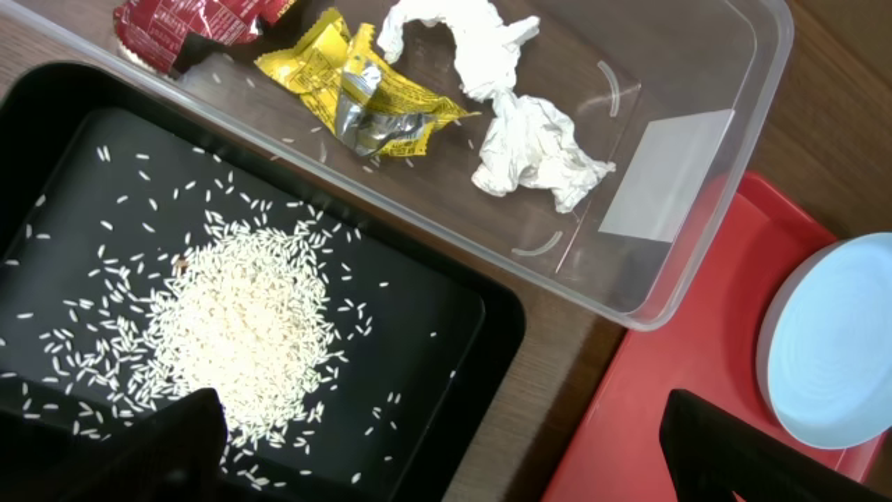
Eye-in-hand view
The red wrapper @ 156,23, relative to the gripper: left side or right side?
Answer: Looks like left.
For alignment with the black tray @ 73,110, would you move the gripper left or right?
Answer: I'd say left.
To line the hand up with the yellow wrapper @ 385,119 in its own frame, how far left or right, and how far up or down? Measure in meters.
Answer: Go 0.033 m to the left and 0.030 m up.
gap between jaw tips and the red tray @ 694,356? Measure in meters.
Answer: Roughly 0.327 m.
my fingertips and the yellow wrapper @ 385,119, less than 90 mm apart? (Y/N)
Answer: N
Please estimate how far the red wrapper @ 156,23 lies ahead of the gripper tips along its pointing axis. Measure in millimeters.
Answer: Approx. 170 mm.
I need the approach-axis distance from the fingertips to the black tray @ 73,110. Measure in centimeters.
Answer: 15.7 cm in the pointing direction.
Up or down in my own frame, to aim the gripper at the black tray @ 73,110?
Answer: In the gripper frame, pointing straight at the black tray @ 73,110 requires the gripper to move up.
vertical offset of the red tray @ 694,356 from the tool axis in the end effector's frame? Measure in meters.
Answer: In gripper coordinates, the vertical correction needed to align with the red tray @ 694,356 is 0.157 m down.
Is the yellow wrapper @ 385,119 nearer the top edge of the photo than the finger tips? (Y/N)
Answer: Y.
